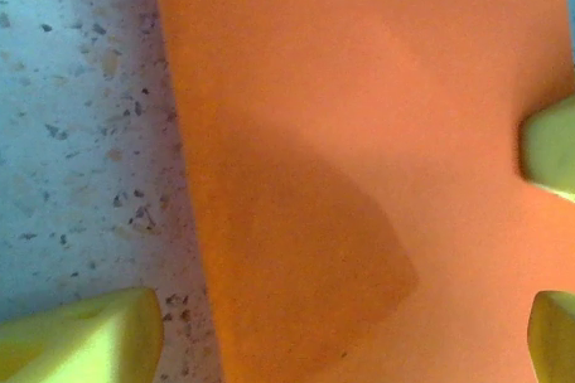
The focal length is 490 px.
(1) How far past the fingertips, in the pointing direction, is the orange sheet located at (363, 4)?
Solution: ~4.1 cm
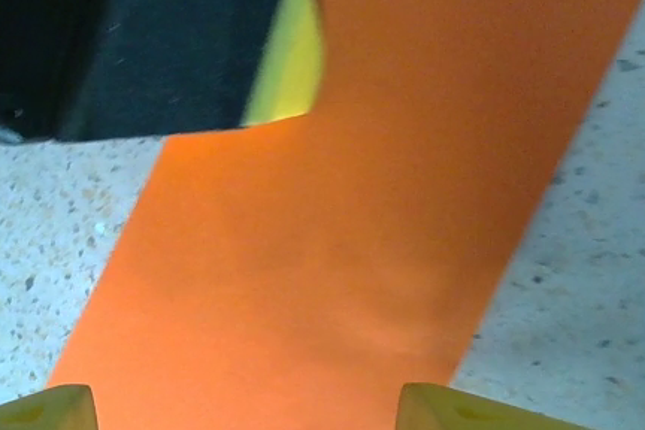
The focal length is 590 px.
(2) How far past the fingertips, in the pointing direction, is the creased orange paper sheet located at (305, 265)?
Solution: ~8.4 cm
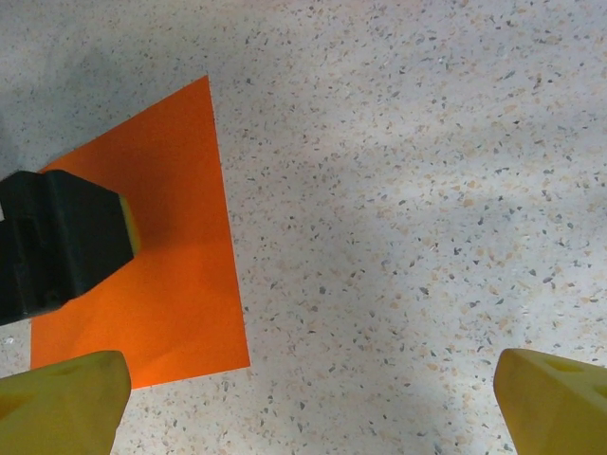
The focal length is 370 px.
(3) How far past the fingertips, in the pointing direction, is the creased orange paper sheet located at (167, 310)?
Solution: ~11.7 cm
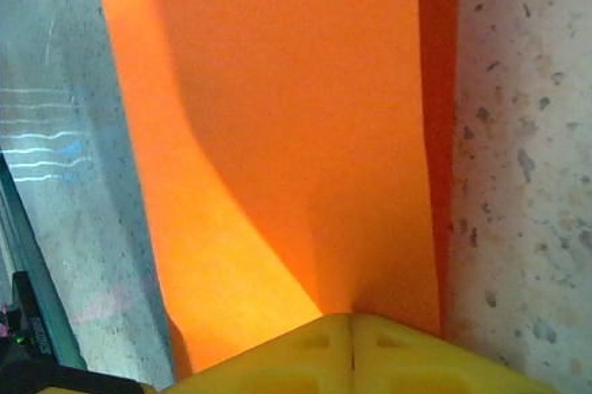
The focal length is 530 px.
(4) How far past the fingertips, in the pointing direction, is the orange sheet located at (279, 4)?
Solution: ~2.4 cm
